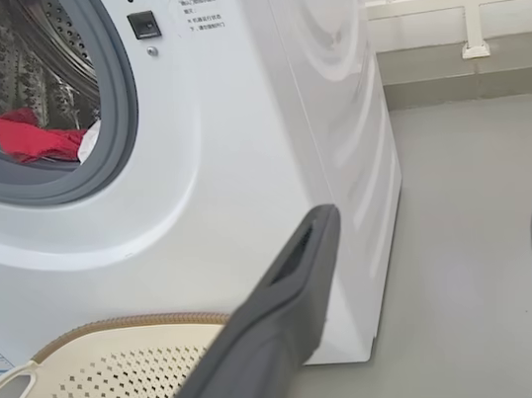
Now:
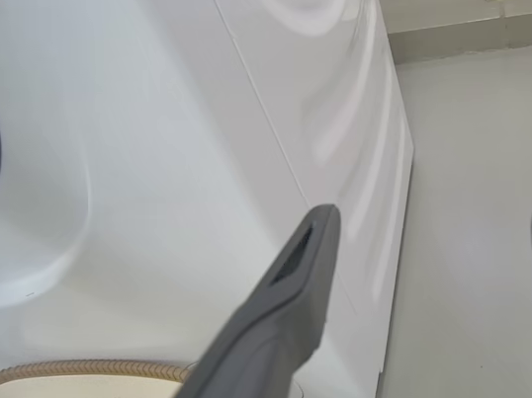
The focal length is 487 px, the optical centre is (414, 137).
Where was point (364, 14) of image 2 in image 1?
[366, 68]
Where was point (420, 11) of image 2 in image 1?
[410, 67]
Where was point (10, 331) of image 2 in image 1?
[99, 291]
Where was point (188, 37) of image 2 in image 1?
[274, 76]
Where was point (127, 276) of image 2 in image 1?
[204, 238]
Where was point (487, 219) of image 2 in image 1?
[461, 230]
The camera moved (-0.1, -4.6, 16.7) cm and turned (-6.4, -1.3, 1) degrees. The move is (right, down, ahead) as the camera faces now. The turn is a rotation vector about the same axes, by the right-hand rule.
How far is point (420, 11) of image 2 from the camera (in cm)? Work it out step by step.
In image 1: (410, 67)
Lens distortion: small
With the camera's turn undone = (410, 67) rotated by (6.4, 1.3, -1) degrees = (419, 10)
Parallax in x = 419 − 420 = -1 px, too small to triangulate
Depth ≈ 99.5 cm
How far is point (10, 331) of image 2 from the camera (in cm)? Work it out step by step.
In image 1: (99, 291)
Lens distortion: too large to triangulate
Depth ≈ 39.5 cm
